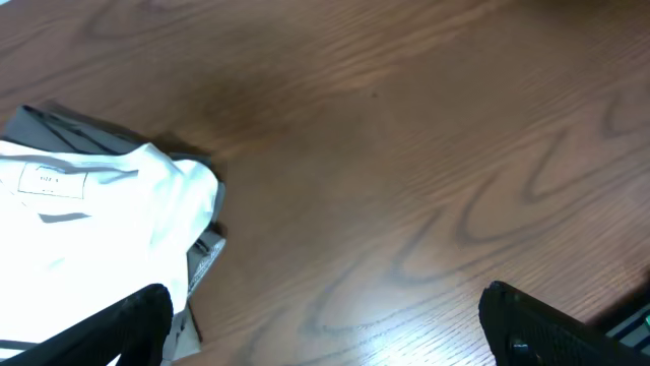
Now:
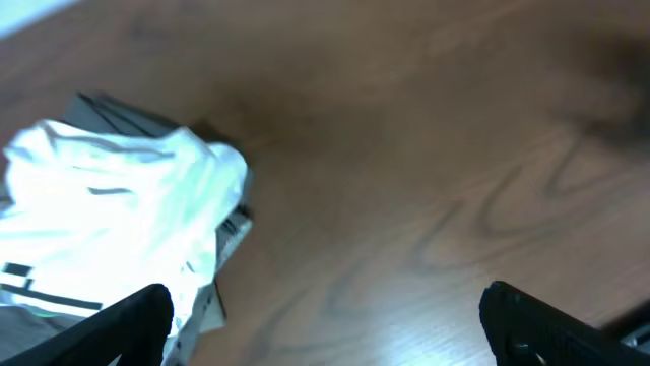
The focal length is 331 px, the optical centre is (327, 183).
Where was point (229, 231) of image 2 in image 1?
[201, 252]
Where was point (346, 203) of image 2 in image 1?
[324, 215]
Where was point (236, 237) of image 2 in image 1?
[209, 257]
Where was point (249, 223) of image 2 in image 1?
[223, 241]
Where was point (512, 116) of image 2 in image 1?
[489, 120]
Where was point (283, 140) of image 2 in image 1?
[256, 150]
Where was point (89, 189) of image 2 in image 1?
[40, 216]
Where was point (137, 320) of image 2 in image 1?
on the gripper
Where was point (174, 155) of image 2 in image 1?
[137, 172]
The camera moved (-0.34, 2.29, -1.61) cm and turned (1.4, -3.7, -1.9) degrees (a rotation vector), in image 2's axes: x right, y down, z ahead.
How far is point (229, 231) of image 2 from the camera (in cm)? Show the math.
In image 1: (201, 252)
Lens distortion: small
Without the rotation = (201, 252) rotated by (-1.4, 3.7, 1.9) degrees = (222, 255)
Disparity in y = 255 - 231 = 24 px
Pixels from centre = 255 - 183 = 72 px
Depth = (focal length × move down - pixels from centre × move ahead) / disparity = (331 × 2.29 - 72 × (-1.61)) / 24 = (757.99 - (-115.92)) / 24 = 873.91 / 24 = 36.4 cm
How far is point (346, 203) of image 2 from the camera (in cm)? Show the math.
In image 1: (324, 215)
Lens distortion: small
Without the rotation = (324, 215) rotated by (-1.4, 3.7, 1.9) degrees = (344, 223)
Disparity in y = 223 - 203 = 20 px
Pixels from centre = 223 - 183 = 40 px
Depth = (focal length × move down - pixels from centre × move ahead) / disparity = (331 × 2.29 - 40 × (-1.61)) / 20 = (757.99 - (-64.4)) / 20 = 822.39 / 20 = 41.1 cm
